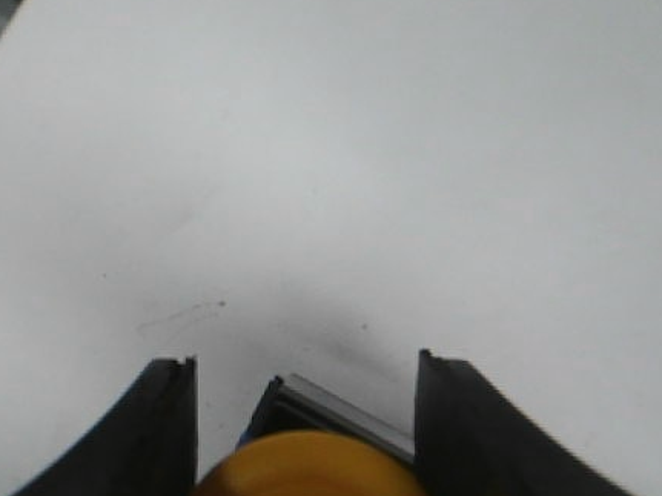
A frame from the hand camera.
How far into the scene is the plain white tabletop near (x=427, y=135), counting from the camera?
Approx. 217 millimetres
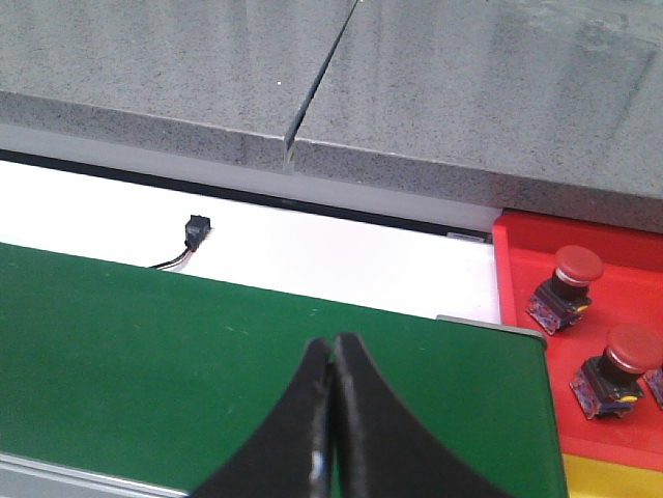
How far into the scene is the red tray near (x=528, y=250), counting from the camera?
Approx. 530 millimetres
